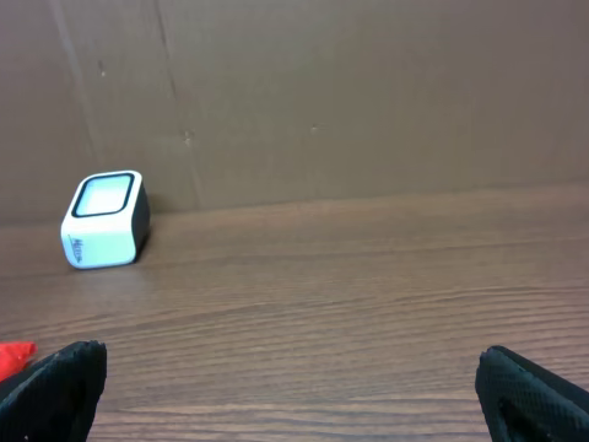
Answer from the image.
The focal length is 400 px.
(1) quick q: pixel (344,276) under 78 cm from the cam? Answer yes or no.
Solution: Yes.
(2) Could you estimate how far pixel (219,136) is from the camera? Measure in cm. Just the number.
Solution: 60.3
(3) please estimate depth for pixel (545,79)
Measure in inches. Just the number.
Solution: 22.2
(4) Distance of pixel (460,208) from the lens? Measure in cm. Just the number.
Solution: 57.2
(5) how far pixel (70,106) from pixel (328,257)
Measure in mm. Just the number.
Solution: 440
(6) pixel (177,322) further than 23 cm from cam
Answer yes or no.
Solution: Yes.
